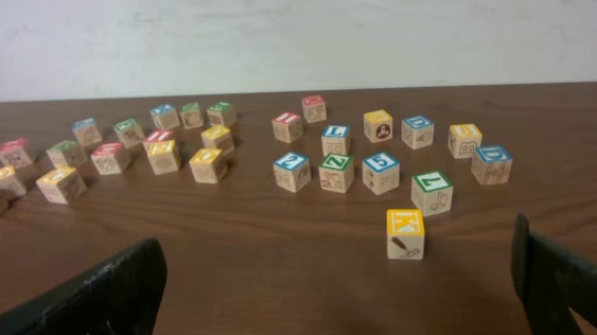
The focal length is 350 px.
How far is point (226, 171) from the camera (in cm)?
42.7
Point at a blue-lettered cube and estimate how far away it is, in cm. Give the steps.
Position in the image: (492, 160)
Edge pixels: (491, 145), (491, 183)
Span in the image = 183 − 145 = 38 px
Physical span ≈ 4.1 cm
Distance from the camera = focal length × physical span ÷ span in the image = 350 × 4.1 ÷ 38 = 37.8 cm
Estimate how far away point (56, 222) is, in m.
0.38
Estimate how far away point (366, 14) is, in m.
0.55
